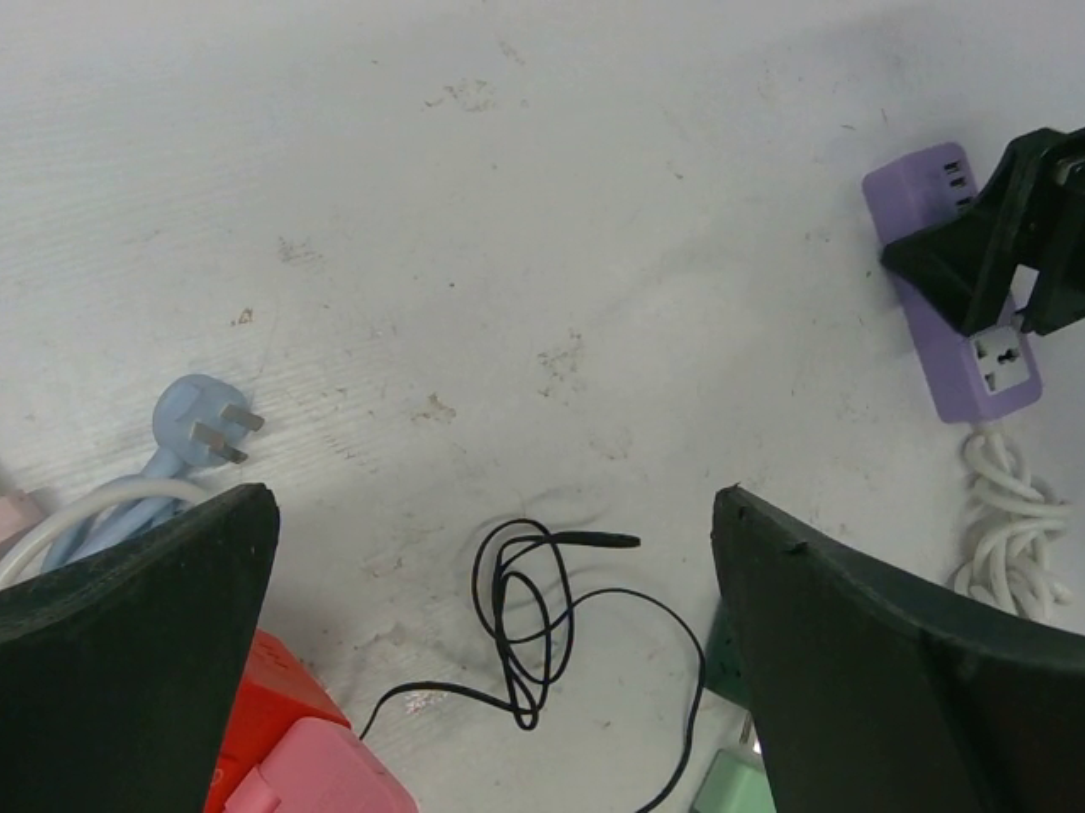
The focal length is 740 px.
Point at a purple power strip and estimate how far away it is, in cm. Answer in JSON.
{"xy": [923, 187], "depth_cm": 41.3}
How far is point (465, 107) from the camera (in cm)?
36.8
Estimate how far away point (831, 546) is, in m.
0.106
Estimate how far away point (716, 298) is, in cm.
40.1
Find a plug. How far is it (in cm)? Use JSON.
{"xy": [204, 419], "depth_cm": 29.8}
